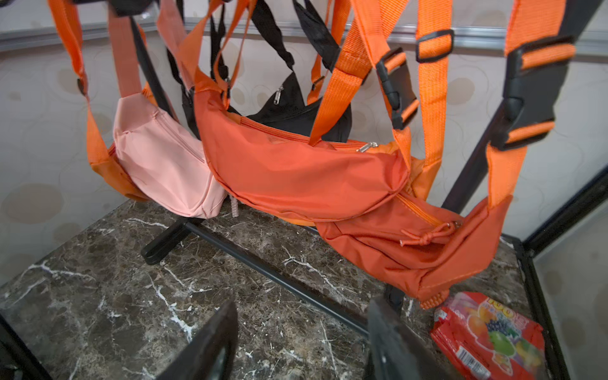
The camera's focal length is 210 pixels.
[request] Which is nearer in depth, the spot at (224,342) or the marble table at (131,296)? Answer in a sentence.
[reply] Between the spot at (224,342) and the marble table at (131,296), the one that comes first in depth is the spot at (224,342).
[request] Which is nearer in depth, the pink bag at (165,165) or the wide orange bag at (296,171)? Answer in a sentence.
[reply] Between the pink bag at (165,165) and the wide orange bag at (296,171), the one that comes first in depth is the wide orange bag.
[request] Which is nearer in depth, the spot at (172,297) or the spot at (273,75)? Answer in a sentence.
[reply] Between the spot at (172,297) and the spot at (273,75), the one that comes first in depth is the spot at (172,297).
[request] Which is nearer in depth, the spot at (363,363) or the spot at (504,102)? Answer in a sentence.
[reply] Between the spot at (363,363) and the spot at (504,102), the one that comes first in depth is the spot at (504,102).
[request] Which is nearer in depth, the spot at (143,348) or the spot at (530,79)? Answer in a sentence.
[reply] Between the spot at (143,348) and the spot at (530,79), the one that comes first in depth is the spot at (530,79).
